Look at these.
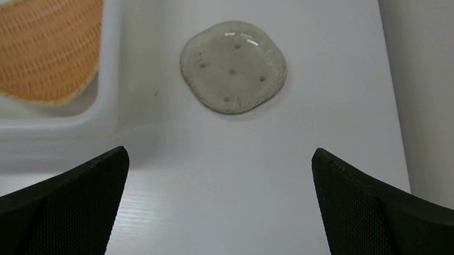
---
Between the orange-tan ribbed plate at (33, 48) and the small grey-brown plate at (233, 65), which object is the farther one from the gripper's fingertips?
The orange-tan ribbed plate.
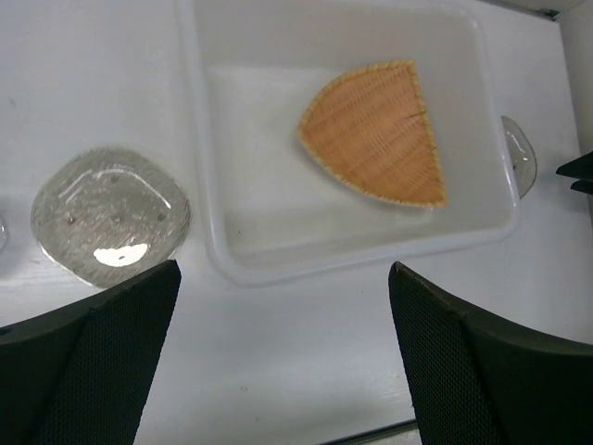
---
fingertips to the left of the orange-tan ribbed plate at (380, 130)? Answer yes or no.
Yes.
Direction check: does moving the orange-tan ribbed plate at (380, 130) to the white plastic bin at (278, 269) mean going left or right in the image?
Left.
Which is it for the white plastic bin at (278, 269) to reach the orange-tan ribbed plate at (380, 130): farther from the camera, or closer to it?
Farther.
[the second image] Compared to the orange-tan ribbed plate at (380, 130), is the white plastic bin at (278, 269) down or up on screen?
Down.
